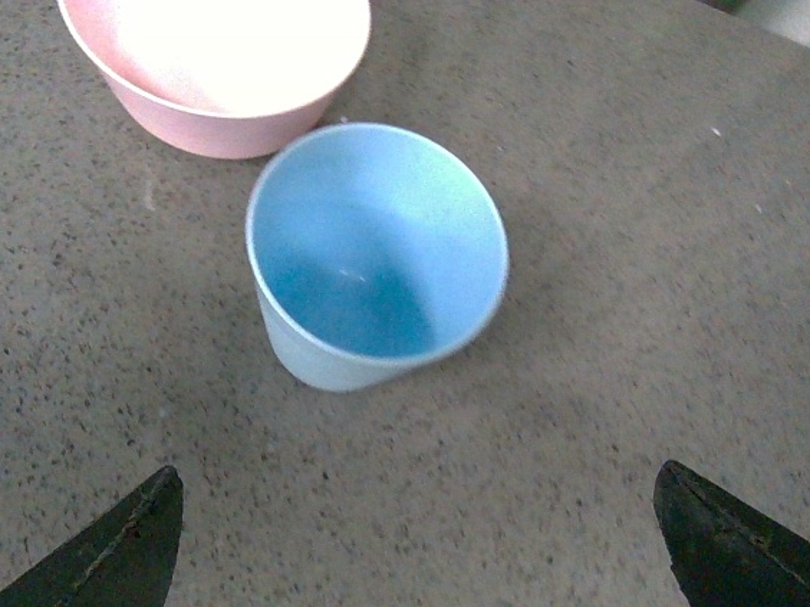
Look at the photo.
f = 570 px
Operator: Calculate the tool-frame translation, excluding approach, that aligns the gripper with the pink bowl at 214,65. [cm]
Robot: Left: 8.0cm and up: 5.3cm.
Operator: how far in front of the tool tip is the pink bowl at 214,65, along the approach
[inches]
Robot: 8.6in.
